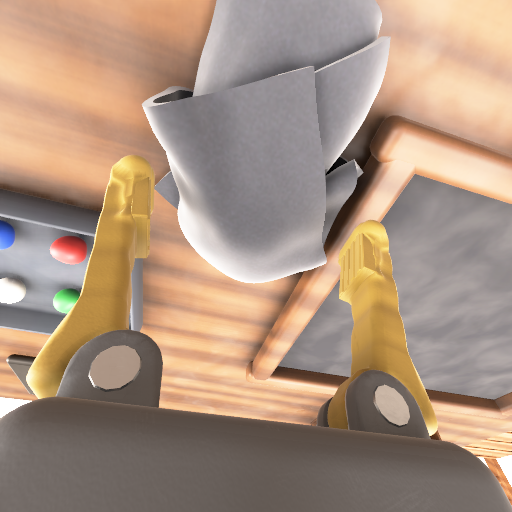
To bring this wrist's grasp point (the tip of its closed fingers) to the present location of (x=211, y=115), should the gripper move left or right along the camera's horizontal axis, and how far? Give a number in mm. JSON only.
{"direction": "left", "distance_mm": 18}

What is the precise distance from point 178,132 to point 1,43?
0.115 metres

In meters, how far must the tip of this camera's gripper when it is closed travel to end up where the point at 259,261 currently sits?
0.026

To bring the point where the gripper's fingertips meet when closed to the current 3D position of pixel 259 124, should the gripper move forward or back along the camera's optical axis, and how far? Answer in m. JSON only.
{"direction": "back", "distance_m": 0.027}

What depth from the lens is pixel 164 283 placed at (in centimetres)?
23.8

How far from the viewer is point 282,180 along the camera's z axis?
0.119 m

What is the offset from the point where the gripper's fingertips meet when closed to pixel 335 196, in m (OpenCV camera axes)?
(0.042, -0.010, 0.006)

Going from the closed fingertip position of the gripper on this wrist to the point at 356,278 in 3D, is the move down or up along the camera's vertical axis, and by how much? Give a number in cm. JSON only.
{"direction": "down", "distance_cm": 3.2}

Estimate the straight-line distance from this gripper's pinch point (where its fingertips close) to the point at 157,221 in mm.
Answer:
96

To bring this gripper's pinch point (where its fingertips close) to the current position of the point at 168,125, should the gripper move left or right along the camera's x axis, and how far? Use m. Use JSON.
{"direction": "left", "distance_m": 0.033}

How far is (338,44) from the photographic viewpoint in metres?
0.110

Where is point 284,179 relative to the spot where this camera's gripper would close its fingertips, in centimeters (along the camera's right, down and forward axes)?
(1.2, -1.3, -1.5)

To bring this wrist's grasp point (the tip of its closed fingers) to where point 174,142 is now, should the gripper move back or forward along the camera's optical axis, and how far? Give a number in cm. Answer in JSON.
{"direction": "back", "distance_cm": 3.3}

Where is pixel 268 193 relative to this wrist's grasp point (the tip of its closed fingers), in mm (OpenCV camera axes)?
(5, -7, -14)

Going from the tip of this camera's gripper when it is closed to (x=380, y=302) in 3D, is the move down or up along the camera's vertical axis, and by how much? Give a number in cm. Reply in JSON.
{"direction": "down", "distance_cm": 3.9}

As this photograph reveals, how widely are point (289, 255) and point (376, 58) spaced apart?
9.7 centimetres

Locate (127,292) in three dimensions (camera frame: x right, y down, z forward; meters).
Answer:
(-0.036, 0.010, 0.073)

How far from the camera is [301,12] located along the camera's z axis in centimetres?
10.4

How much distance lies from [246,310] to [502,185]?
0.690 feet

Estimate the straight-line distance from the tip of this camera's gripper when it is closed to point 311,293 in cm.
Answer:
9.6
